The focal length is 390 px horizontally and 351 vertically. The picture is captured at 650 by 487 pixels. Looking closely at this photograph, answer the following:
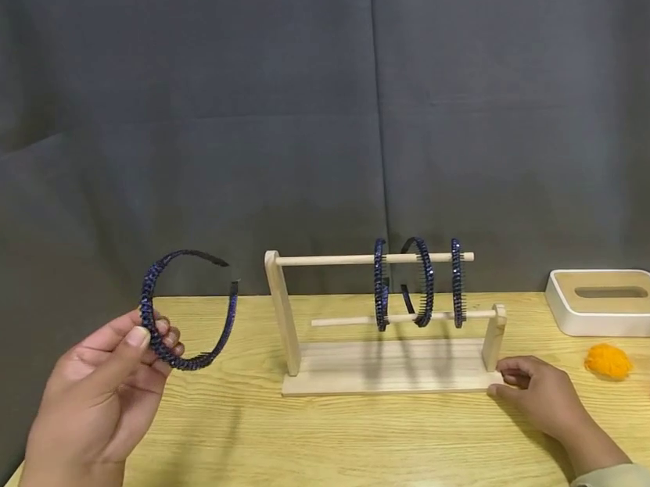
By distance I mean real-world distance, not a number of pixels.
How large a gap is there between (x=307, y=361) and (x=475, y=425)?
273 millimetres

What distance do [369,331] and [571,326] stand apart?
13.30 inches

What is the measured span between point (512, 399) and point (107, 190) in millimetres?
692

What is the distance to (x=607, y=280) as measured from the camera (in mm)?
638

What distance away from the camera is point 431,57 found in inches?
18.62

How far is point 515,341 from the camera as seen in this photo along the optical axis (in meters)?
0.623

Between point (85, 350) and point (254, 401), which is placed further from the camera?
point (254, 401)

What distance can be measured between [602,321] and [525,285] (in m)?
0.148

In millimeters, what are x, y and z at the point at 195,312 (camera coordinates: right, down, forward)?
(-235, 141, 770)

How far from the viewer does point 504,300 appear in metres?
0.702

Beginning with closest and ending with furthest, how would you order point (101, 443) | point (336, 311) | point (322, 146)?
point (101, 443) → point (322, 146) → point (336, 311)

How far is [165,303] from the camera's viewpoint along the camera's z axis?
0.798 metres

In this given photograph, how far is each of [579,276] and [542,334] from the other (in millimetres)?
136

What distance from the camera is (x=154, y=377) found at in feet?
1.270

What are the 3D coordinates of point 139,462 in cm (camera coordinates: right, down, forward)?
(-24.3, 32.2, 56.9)

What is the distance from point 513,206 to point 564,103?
182 millimetres

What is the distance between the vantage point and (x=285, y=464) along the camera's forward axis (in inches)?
20.96

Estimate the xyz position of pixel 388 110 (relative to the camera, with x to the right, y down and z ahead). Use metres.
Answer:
(0.088, -0.202, 0.529)

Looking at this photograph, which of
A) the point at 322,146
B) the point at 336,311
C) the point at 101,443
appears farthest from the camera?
the point at 336,311

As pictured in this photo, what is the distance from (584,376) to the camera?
21.82 inches

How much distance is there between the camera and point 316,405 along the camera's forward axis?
23.15 inches

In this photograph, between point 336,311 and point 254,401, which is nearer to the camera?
point 254,401

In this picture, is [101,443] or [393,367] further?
[393,367]
